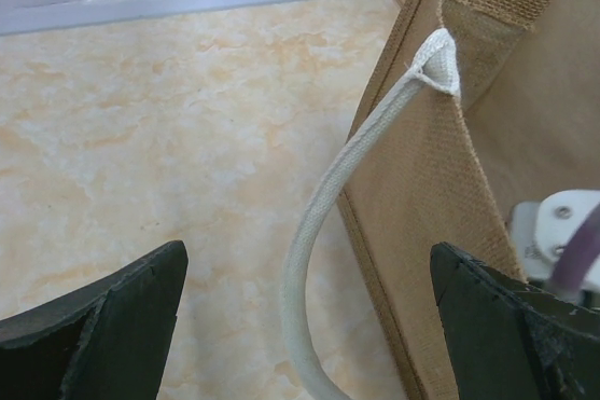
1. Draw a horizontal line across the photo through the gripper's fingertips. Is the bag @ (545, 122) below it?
No.
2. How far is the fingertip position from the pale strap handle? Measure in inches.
3.6 inches from the fingertips.
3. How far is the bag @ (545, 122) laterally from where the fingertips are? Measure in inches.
For the bag @ (545, 122): 7.3 inches right.
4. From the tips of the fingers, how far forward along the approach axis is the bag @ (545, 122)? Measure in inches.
Looks like 7.0 inches.
